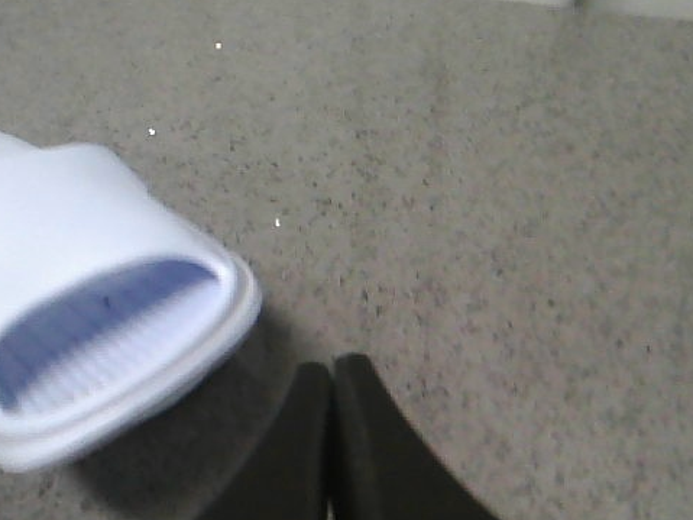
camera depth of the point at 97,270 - 21.5 cm
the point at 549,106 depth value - 40.9 cm
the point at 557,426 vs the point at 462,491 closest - the point at 462,491
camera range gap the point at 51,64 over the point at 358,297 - 18.4 cm
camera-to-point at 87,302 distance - 21.7 cm
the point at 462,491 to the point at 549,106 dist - 36.6 cm
